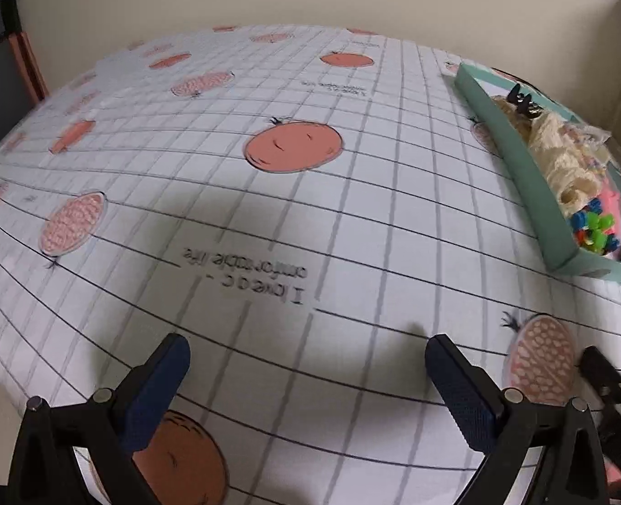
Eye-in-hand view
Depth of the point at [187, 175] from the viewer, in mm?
Looks like 171 millimetres.
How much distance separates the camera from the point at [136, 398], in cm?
6.1 centimetres from the camera.
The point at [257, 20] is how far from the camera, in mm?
It's about 436 millimetres away.
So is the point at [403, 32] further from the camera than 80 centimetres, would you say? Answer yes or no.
No.
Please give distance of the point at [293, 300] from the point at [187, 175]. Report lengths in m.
0.115 metres or so.
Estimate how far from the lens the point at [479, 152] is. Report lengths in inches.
Around 7.7 inches.
